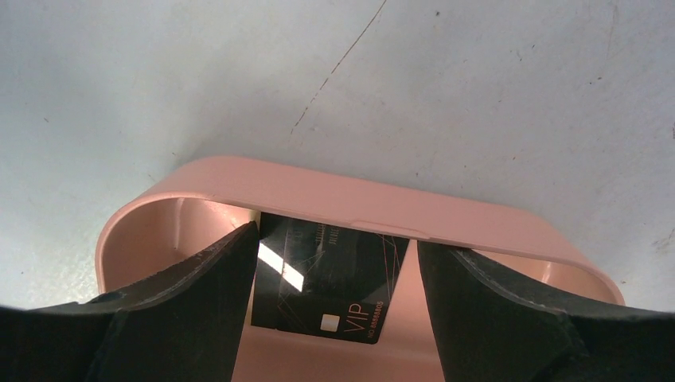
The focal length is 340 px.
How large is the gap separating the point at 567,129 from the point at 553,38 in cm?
3.6

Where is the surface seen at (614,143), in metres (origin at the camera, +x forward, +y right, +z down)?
(0.137, 0.110, -0.019)

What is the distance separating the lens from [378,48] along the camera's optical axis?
0.125 m

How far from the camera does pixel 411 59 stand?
12.6 centimetres

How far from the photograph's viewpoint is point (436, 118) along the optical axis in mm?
135

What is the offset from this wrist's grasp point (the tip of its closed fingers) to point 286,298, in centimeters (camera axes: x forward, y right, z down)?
(1.8, -2.5, 3.6)

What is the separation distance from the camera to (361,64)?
12.7cm

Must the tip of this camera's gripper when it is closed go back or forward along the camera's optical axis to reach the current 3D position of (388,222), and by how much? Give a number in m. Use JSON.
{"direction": "back", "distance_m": 0.039}

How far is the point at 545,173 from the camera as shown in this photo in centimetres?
14.3

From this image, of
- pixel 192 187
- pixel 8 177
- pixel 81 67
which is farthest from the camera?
pixel 8 177

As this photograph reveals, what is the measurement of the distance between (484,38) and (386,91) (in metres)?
0.039

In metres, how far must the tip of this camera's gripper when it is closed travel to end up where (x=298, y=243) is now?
0.019

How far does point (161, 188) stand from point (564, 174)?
0.155 m

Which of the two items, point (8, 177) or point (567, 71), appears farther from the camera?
point (8, 177)

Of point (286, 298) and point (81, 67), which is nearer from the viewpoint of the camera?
point (81, 67)

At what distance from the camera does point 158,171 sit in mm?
147

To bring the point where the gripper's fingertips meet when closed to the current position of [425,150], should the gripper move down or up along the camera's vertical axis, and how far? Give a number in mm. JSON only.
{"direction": "up", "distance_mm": 33}

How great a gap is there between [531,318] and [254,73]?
117 millimetres

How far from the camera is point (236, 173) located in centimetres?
12.4

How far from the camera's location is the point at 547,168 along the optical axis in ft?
0.466

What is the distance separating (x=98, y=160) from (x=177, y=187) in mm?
65

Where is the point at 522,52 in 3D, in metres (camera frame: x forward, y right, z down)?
(0.124, 0.066, -0.050)

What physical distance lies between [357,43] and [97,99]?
0.105m

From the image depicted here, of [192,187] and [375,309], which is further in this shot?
[375,309]

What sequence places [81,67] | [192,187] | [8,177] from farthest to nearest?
[8,177] > [81,67] > [192,187]

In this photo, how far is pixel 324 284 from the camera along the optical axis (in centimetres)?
16.3

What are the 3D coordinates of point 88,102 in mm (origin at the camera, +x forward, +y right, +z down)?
(135, -100, -35)
